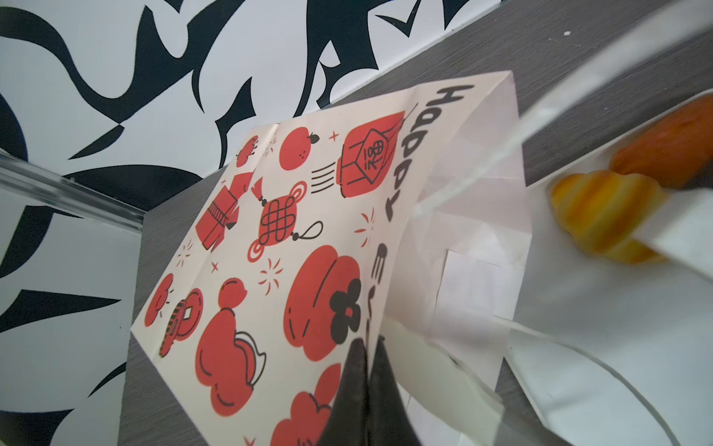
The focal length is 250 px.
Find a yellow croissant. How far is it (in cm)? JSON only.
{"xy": [602, 203], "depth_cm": 19.7}
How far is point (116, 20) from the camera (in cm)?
28.4
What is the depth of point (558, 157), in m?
0.27
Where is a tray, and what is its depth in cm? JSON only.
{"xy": [632, 313], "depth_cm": 19.9}
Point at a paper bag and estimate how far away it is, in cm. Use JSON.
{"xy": [271, 290], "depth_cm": 15.2}
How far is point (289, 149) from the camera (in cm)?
20.6
